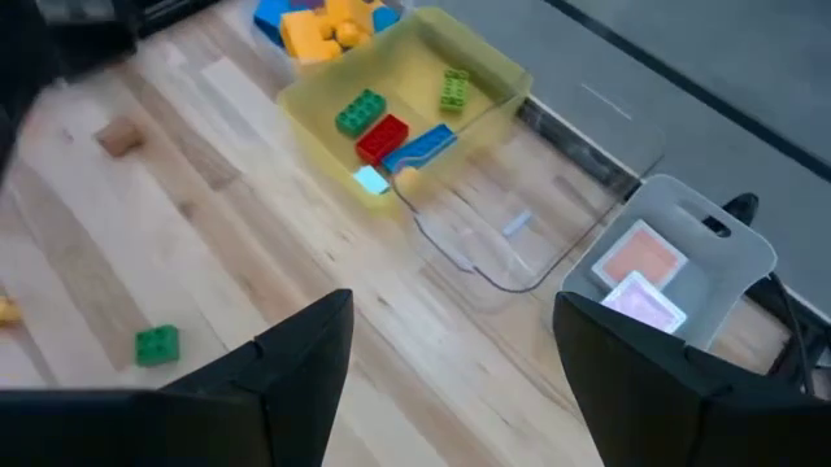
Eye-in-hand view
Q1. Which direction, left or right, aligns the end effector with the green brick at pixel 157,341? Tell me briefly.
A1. From the hand's current position, the green brick at pixel 157,341 is to the left.

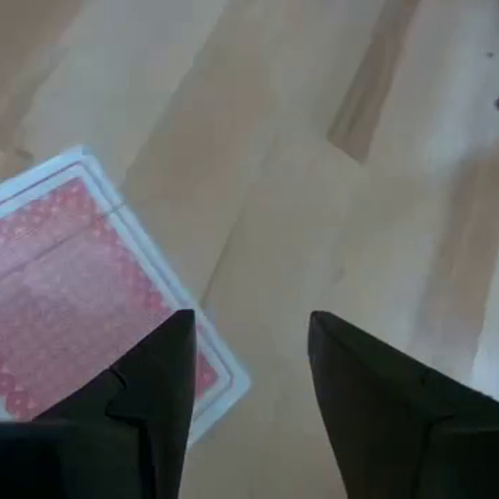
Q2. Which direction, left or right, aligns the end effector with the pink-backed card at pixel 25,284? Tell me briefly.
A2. From the hand's current position, the pink-backed card at pixel 25,284 is to the left.

